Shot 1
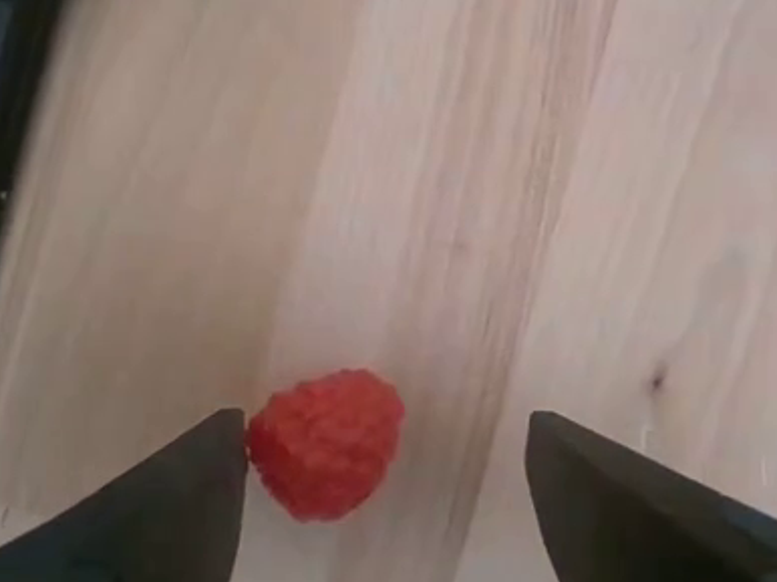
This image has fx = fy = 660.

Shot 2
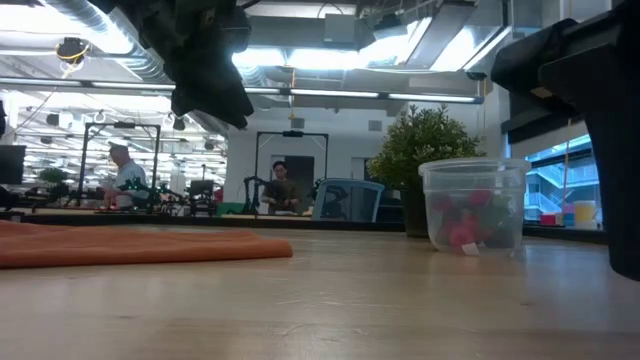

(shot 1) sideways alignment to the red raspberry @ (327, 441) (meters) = 0.012 left
